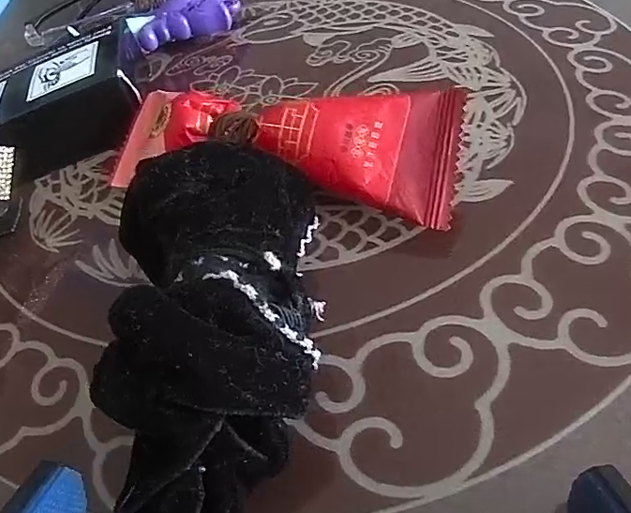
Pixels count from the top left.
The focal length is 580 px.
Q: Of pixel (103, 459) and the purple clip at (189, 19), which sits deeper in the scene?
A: the purple clip at (189, 19)
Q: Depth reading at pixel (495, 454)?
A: 0.153m
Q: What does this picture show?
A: A bunched black velvety fabric item with white trim lies beside a shiny red packet, with a black box and a purple object behind, on a patterned brown surface.
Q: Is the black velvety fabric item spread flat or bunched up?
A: Bunched up
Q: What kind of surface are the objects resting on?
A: They are on a brown surface decorated with pale swirls and fish-scale patterns.
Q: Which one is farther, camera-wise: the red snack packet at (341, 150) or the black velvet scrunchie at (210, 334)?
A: the red snack packet
